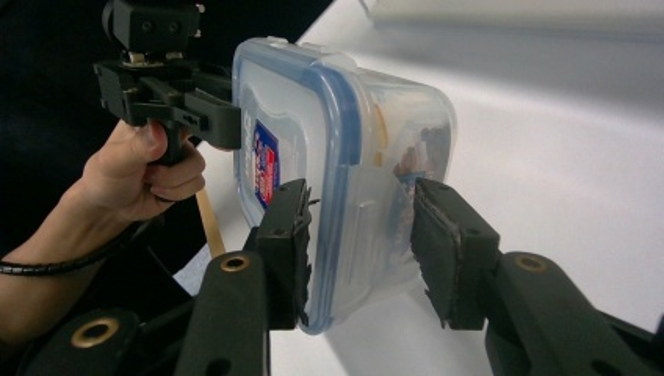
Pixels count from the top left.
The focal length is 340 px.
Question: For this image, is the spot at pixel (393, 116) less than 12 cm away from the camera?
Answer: Yes

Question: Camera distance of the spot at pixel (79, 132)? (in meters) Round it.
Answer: Around 1.00 m

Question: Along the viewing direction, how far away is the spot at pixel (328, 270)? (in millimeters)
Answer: Around 92 mm

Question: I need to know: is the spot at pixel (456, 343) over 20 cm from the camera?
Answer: No

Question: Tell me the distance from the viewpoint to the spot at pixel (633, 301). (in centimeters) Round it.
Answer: Around 12 cm

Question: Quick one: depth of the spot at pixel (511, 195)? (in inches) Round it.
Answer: Around 7 in

